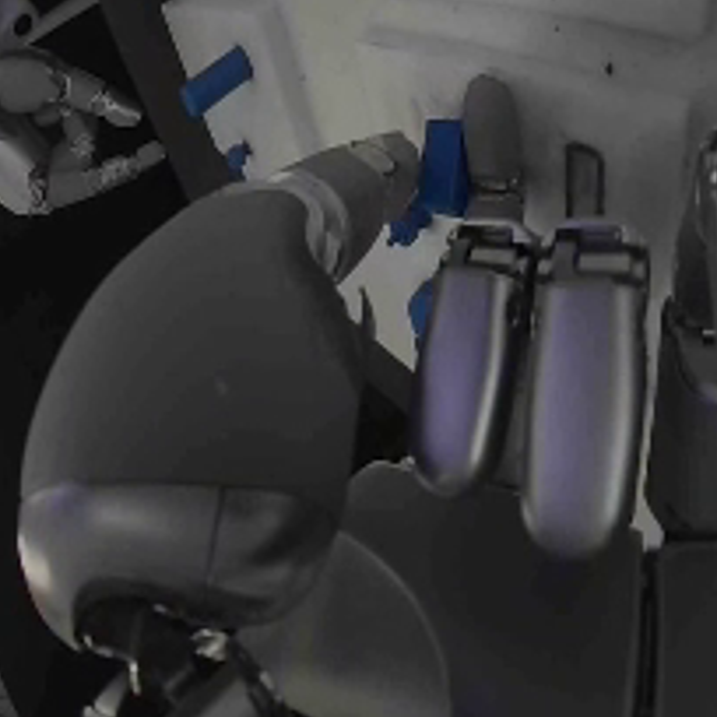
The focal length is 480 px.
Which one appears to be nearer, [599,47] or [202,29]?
[599,47]

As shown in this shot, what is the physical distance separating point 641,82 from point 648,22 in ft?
0.059

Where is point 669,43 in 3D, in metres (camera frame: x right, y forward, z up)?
(0.068, 0.080, 0.051)

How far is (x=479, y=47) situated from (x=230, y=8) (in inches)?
5.68

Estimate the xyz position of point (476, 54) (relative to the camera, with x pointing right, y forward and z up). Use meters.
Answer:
(0.033, 0.121, 0.068)

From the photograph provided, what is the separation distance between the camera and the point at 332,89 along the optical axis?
0.197 metres

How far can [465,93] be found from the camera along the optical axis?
12.2 centimetres

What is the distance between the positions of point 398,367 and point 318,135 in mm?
165

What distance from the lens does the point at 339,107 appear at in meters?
0.201

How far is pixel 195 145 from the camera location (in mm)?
470

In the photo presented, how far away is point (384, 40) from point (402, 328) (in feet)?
0.546

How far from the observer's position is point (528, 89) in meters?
0.110

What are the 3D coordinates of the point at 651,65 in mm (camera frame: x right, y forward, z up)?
(67, 87, 50)

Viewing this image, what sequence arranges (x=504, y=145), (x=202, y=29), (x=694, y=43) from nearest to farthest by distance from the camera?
(x=694, y=43)
(x=504, y=145)
(x=202, y=29)

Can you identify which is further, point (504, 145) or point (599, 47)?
point (504, 145)

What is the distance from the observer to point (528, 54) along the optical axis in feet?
0.364

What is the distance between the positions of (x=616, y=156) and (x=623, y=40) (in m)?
0.023

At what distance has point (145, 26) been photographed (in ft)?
1.255

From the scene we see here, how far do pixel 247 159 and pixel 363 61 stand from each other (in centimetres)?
16.2

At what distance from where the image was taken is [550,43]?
4.10 inches

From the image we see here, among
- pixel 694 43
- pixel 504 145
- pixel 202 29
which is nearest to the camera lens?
pixel 694 43

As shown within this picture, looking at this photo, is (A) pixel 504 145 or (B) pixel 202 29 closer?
(A) pixel 504 145

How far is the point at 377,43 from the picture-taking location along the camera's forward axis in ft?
0.475
